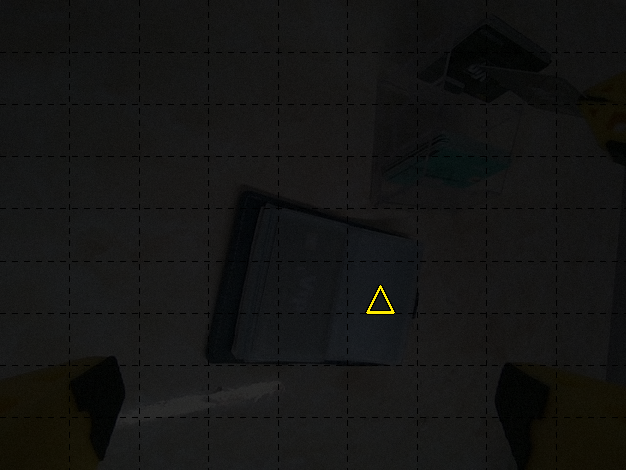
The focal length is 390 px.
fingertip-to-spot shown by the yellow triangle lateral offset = 5.3 cm to the right
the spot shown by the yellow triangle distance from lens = 28.3 cm
